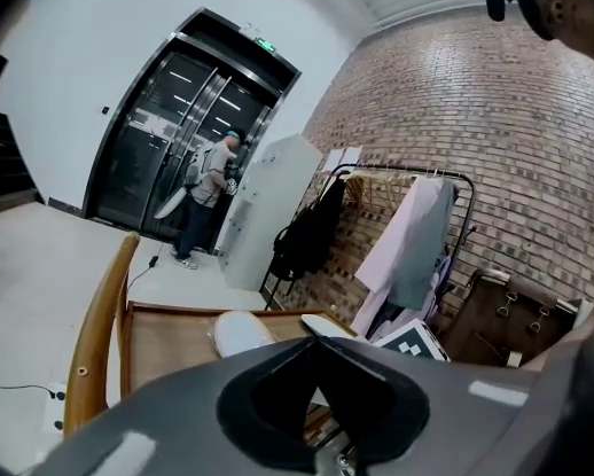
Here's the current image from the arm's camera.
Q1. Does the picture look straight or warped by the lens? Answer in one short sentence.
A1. The picture looks warped and tilted, as if taken with a wide-angle lens.

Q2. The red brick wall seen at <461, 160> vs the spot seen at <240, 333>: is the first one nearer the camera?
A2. Nope

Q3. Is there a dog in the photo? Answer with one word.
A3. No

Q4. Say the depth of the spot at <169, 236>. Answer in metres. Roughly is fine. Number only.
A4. 2.2

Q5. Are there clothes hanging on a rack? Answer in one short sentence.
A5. Yes, there are clothes hanging on a dark metal rack.

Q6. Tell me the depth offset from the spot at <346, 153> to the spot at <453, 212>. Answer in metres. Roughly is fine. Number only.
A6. -0.9

